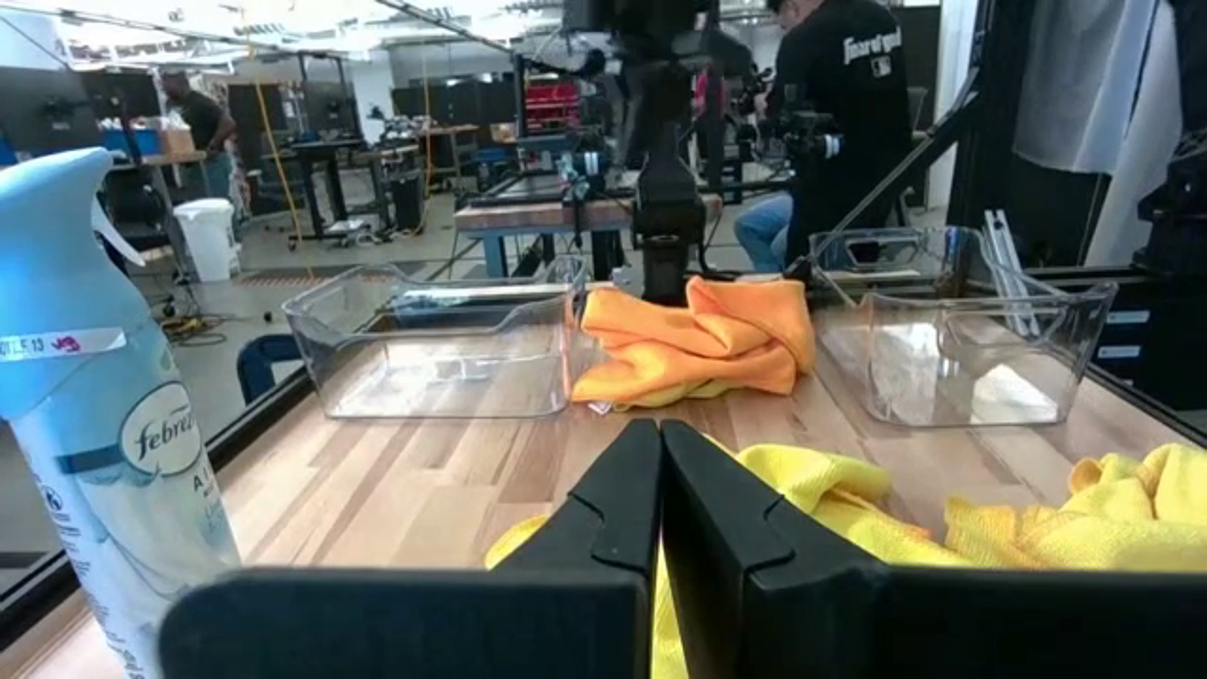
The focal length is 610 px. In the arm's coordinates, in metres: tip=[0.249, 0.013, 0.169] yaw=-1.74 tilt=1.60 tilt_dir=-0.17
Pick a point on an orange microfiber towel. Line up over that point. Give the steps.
Orange microfiber towel: at (710, 347)
Going straight down, the gripper lands: below the image
Offset right in the image ≈ 0.068 m
Offset up in the image ≈ 0.400 m
Image right, in the arm's axes = (cos(yaw), sin(yaw)) = (cos(-1.74), sin(-1.74)) = (-0.168, -0.986)
Image up, in the arm's axes = (-sin(yaw), cos(yaw)) = (0.986, -0.168)
Move = offset right × image right + offset up × image up = 0.068 × (-0.168, -0.986) + 0.400 × (0.986, -0.168) = (0.383, -0.134) m
Target = tip + move = (0.249, 0.013) + (0.383, -0.134) = (0.632, -0.121) m
Length of the move = √(0.383² + (-0.134)²) = 0.406 m
Already lined up (within 0.02 m)? 0.406 ≥ 0.02, so no
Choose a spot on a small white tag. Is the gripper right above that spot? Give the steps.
Small white tag: at (72, 342)
Going straight down, the gripper lands: below the image
Offset right in the image ≈ -0.214 m
Offset up in the image ≈ 0.121 m
Image right, in the arm's axes = (cos(yaw), sin(yaw)) = (cos(-1.74), sin(-1.74)) = (-0.168, -0.986)
Image up, in the arm's axes = (-sin(yaw), cos(yaw)) = (0.986, -0.168)
Move = offset right × image right + offset up × image up = -0.214 × (-0.168, -0.986) + 0.121 × (0.986, -0.168) = (0.155, 0.191) m
Target = tip + move = (0.249, 0.013) + (0.155, 0.191) = (0.404, 0.204) m
Length of the move = √(0.155² + 0.191²) = 0.246 m
Lined up (within 0.02 m)? 0.246 ≥ 0.02, so no
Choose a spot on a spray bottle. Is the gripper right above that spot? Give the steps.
Spray bottle: at (95, 397)
Going straight down, the gripper lands: below the image
Offset right in the image ≈ -0.214 m
Offset up in the image ≈ 0.121 m
Image right, in the arm's axes = (cos(yaw), sin(yaw)) = (cos(-1.74), sin(-1.74)) = (-0.168, -0.986)
Image up, in the arm's axes = (-sin(yaw), cos(yaw)) = (0.986, -0.168)
Move = offset right × image right + offset up × image up = -0.214 × (-0.168, -0.986) + 0.121 × (0.986, -0.168) = (0.155, 0.191) m
Target = tip + move = (0.249, 0.013) + (0.155, 0.191) = (0.404, 0.204) m
Length of the move = √(0.155² + 0.191²) = 0.246 m
Lined up (within 0.02 m)? 0.246 ≥ 0.02, so no
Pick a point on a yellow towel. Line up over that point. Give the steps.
Yellow towel: at (1128, 527)
Going straight down, the gripper lands: below the image
Offset right in the image ≈ 0.219 m
Offset up in the image ≈ 0.139 m
Image right, in the arm's axes = (cos(yaw), sin(yaw)) = (cos(-1.74), sin(-1.74)) = (-0.168, -0.986)
Image up, in the arm's axes = (-sin(yaw), cos(yaw)) = (0.986, -0.168)
Move = offset right × image right + offset up × image up = 0.219 × (-0.168, -0.986) + 0.139 × (0.986, -0.168) = (0.100, -0.239) m
Target = tip + move = (0.249, 0.013) + (0.100, -0.239) = (0.349, -0.226) m
Length of the move = √(0.100² + (-0.239)²) = 0.259 m
Already lined up (within 0.02 m)? 0.259 ≥ 0.02, so no
